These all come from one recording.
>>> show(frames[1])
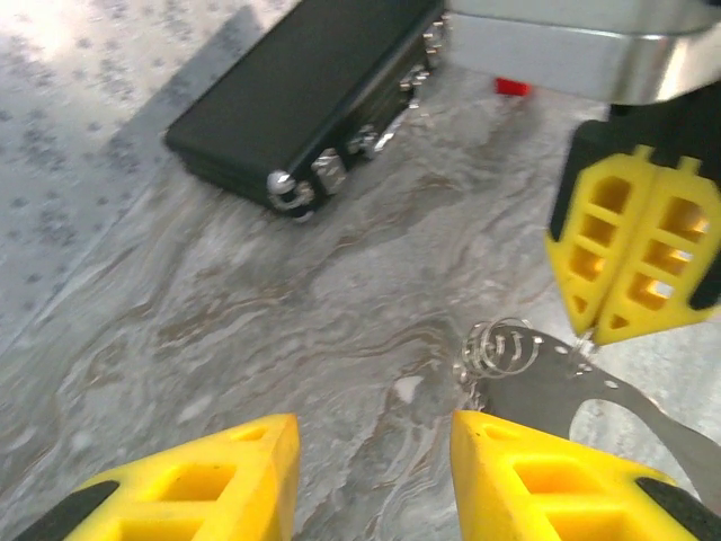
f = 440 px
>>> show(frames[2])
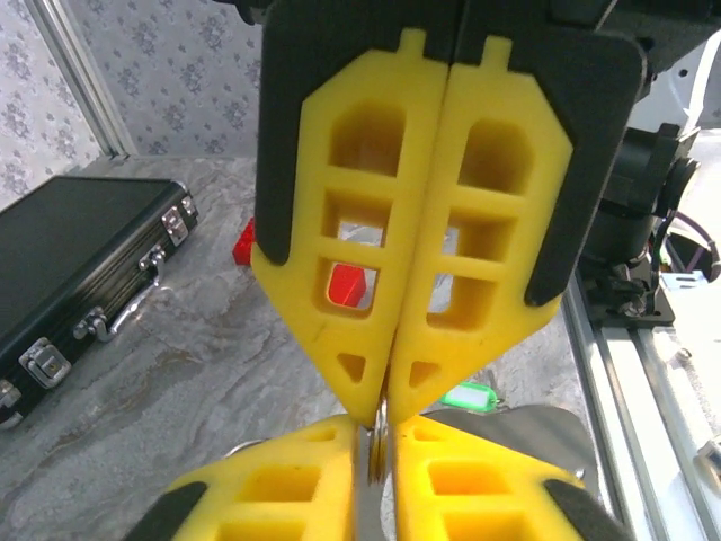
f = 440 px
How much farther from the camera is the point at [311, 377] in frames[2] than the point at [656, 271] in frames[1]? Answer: 10.1 inches
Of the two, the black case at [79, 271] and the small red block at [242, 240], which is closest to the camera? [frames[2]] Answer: The black case
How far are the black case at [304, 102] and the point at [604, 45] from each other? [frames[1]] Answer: 15.9 inches
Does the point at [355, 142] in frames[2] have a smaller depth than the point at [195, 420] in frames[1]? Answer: Yes
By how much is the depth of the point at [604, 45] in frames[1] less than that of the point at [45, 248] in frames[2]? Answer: 14.8 inches
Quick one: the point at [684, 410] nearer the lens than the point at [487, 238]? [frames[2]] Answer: No
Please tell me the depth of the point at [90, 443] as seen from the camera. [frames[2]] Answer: 13.7 inches
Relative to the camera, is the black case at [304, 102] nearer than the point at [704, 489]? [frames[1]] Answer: No
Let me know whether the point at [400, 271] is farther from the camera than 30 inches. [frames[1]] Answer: No
